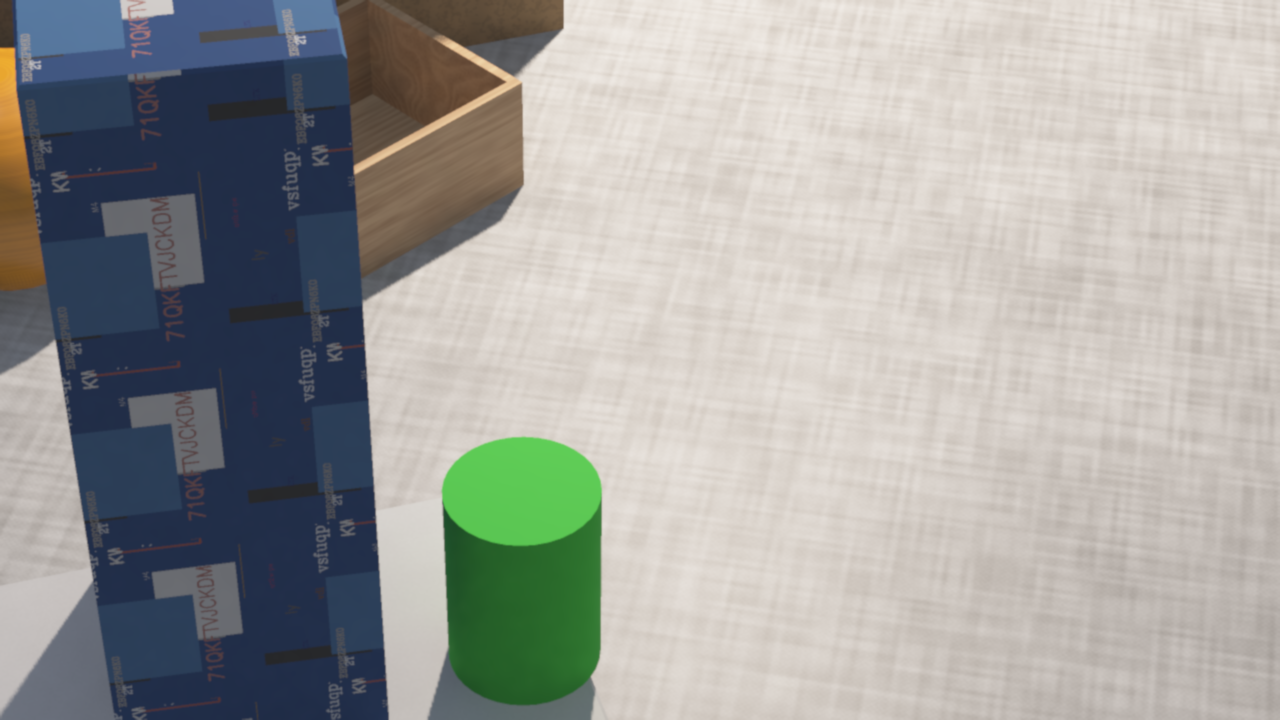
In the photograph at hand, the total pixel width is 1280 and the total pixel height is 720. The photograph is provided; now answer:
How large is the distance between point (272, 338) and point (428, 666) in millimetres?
131

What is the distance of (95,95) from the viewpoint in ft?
1.789

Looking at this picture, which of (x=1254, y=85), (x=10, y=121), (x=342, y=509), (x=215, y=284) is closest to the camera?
(x=215, y=284)

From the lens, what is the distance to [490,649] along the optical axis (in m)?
0.672

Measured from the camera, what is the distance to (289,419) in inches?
23.94

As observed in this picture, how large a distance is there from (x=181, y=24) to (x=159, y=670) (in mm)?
168

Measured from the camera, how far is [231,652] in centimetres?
65.0

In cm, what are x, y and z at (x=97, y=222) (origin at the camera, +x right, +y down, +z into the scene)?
(-11.0, -2.8, 56.5)

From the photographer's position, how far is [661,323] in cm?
94.7

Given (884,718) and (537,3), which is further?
(537,3)

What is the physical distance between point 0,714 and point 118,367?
130 mm

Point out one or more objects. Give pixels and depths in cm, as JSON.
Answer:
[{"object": "cylinder", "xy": [523, 569], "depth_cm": 65.2}]

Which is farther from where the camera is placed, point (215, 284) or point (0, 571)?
point (0, 571)

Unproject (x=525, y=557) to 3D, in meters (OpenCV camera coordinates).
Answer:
(-0.027, 0.046, 0.650)

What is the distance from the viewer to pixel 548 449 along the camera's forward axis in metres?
0.673

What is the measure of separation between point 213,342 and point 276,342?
0.53 inches

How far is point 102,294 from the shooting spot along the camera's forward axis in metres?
0.576

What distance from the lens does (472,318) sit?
3.107 feet
